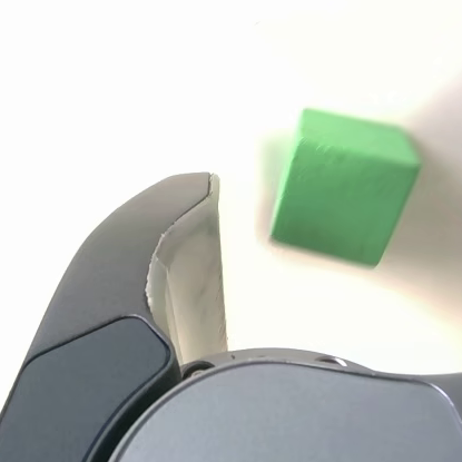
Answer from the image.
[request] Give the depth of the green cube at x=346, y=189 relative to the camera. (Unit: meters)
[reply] 0.143
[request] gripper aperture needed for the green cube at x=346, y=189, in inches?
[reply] 1.5
